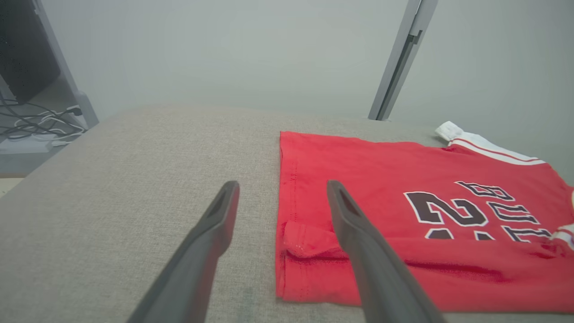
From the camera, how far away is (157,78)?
2.099 feet

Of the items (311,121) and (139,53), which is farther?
(139,53)

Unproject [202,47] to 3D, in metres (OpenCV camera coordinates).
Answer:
(-0.231, -0.340, 0.585)

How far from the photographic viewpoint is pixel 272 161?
10.94 inches

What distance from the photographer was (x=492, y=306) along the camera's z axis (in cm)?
16.0

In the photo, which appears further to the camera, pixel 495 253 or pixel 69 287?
pixel 495 253

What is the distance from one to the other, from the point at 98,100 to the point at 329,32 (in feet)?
2.436

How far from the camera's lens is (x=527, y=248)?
19.5 cm

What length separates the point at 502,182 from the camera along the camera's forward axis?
0.911 ft

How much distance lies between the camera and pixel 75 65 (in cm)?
61.5

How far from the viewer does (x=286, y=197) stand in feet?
0.758

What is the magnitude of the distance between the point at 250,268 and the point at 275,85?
0.580 meters

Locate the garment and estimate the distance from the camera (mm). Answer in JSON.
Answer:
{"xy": [403, 201], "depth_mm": 237}

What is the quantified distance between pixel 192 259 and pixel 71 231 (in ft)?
0.675

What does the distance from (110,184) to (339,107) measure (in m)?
0.618

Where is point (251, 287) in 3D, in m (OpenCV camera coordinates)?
(-0.027, 0.088, 0.165)

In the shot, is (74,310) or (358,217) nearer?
(358,217)

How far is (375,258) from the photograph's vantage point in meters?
0.066
